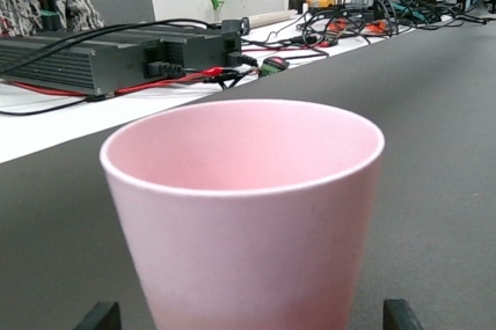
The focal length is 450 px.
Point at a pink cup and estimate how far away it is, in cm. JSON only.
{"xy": [245, 197], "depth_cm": 8.9}
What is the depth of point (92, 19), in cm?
152.1
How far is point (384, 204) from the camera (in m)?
0.26
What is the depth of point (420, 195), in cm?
27.0
